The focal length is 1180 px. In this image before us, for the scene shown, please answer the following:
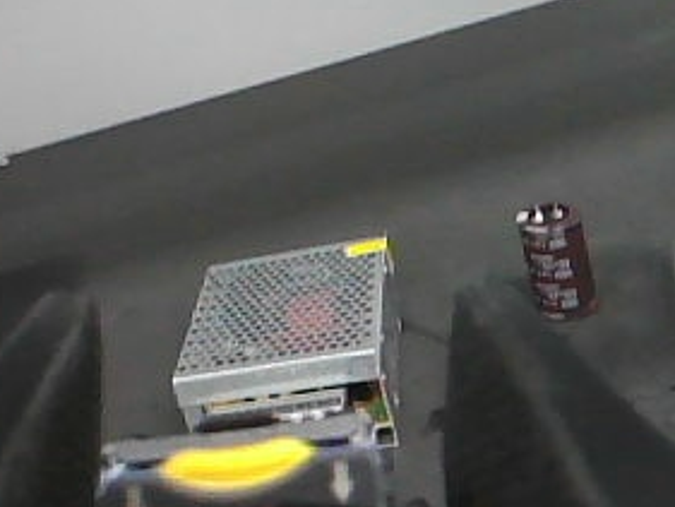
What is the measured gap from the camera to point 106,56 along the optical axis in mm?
977

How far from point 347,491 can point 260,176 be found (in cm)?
72.8

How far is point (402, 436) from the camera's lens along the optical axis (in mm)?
545

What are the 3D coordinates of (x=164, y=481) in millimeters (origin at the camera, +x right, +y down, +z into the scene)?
(-16, 20, 111)

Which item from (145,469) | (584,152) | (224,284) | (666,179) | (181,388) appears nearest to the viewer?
(145,469)

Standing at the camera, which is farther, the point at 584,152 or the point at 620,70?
the point at 620,70

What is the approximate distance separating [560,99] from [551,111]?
0.024 m

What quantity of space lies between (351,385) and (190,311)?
178mm

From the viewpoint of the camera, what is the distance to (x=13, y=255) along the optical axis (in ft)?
2.665

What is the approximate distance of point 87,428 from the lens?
108mm

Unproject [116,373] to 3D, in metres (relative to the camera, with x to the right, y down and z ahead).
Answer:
(-0.118, 0.064, 0.645)

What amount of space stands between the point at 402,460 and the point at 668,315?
0.477 ft

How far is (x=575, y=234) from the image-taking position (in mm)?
572

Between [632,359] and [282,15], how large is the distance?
20.94 inches

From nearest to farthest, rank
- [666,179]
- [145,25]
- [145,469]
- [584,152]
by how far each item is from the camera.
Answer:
[145,469] < [666,179] < [584,152] < [145,25]

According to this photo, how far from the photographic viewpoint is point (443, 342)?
0.600 metres

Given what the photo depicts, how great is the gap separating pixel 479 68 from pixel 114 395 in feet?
1.410

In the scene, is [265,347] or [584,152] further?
[584,152]

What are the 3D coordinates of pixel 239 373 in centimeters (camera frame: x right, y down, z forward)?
(-4.4, 5.3, 54.1)

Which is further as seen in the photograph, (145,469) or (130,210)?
(130,210)

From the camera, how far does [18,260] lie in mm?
803

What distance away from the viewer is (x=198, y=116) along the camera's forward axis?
977 millimetres

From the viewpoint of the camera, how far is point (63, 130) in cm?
100.2
